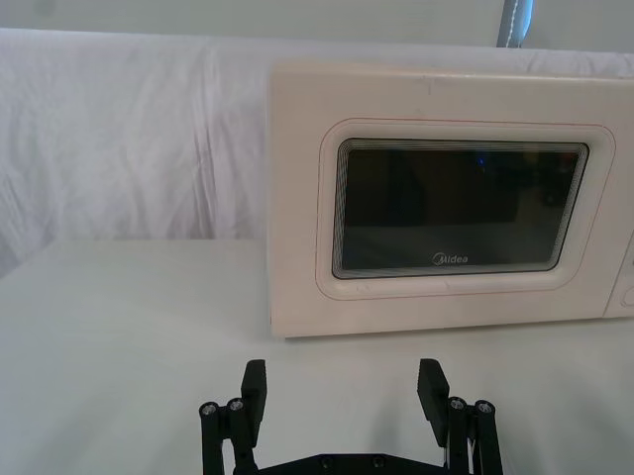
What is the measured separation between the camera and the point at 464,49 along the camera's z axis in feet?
2.10

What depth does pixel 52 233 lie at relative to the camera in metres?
0.68

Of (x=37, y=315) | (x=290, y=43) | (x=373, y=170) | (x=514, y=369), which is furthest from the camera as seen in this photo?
(x=290, y=43)

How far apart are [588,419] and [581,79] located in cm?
27.3

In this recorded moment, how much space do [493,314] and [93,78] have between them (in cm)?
65.1

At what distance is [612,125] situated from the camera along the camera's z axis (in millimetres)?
334

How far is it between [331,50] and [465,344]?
1.572 feet

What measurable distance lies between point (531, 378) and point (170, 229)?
1.937 ft

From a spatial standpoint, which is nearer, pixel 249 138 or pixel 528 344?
pixel 528 344

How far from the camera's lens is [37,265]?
53.5 centimetres

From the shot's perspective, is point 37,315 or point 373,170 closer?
point 373,170

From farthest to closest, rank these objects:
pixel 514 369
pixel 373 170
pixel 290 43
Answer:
1. pixel 290 43
2. pixel 514 369
3. pixel 373 170

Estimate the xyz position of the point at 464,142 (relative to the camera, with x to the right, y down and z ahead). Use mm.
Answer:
(119, -79, 322)

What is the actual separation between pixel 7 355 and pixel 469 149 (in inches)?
18.14

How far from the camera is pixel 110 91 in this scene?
0.61 meters

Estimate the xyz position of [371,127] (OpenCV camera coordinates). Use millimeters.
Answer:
(40, -85, 301)

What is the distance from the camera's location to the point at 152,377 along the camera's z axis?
34.6 centimetres

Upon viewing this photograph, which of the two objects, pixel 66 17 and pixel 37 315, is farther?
pixel 66 17

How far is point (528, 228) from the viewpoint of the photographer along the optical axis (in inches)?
14.64

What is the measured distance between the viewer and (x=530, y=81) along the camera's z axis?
1.012ft

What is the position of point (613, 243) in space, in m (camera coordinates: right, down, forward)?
(0.290, 0.006, 0.384)

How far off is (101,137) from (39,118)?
0.10 meters

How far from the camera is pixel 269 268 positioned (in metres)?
0.34
